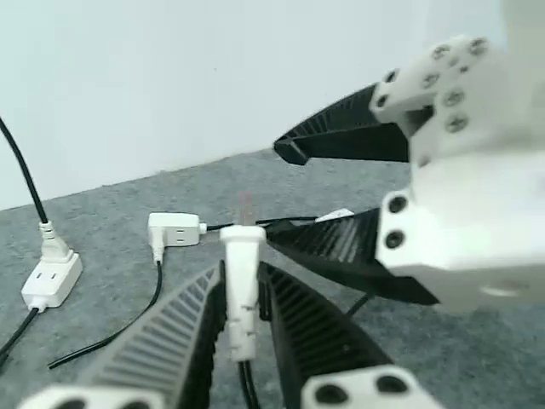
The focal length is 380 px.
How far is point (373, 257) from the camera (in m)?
0.11
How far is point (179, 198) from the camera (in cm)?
46.6
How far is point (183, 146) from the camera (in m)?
0.52
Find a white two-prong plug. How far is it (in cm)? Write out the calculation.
Position in the image: (48, 285)
Edges: (43, 310), (62, 240)
Size in pixels = √((62 - 43)² + (310 - 240)²) = 73 px
Physical size ≈ 5.7 cm
Depth = focal length × physical size / size in pixels = 380 × 5.7 / 73 = 29.7 cm
